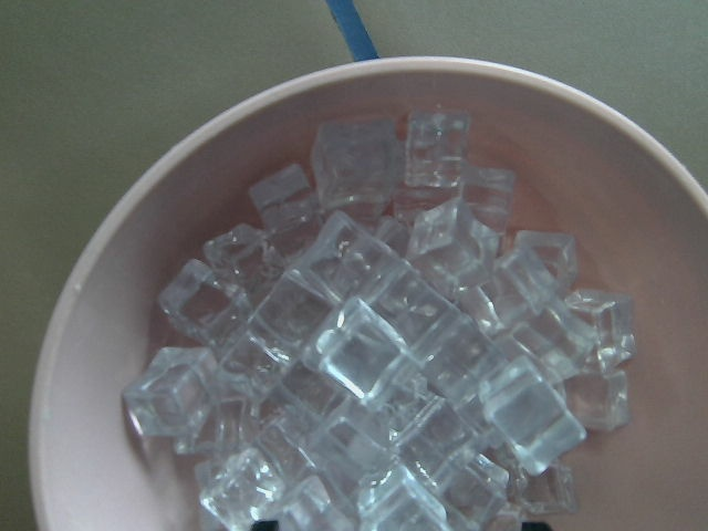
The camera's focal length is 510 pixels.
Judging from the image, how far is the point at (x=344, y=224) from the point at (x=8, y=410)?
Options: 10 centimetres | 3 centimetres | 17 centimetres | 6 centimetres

17 centimetres

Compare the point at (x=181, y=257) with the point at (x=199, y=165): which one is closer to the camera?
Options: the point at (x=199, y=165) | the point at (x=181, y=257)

the point at (x=199, y=165)

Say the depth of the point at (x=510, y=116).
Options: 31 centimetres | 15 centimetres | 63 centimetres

15 centimetres

